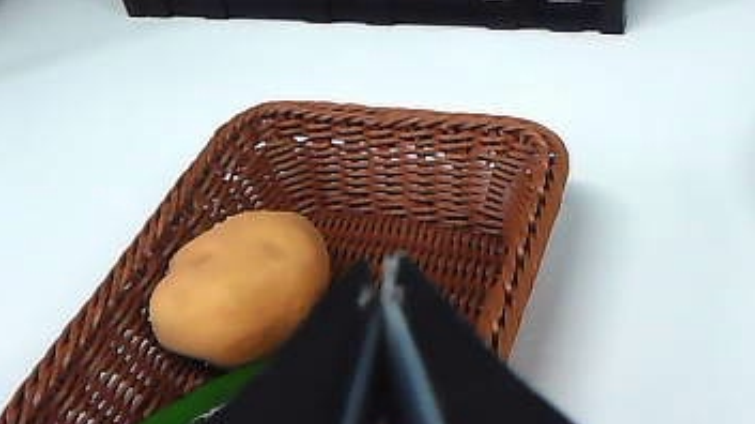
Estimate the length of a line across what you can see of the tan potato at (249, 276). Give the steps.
Actual span: about 8.2 cm
Edge pixels: (175, 351), (307, 220)
Span in the image = sqrt((307 - 175)^2 + (351 - 220)^2) = 186 px
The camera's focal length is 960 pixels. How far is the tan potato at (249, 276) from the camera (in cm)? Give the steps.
Depth = focal length * actual span / span in the image = 960 * 8.2 / 186 = 42.3 cm
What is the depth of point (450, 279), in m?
0.473
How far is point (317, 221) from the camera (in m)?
0.522
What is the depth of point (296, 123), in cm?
51.7
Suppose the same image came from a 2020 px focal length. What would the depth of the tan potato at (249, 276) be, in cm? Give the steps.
Depth = focal length * actual span / span in the image = 2020 * 8.2 / 186 = 89.1 cm
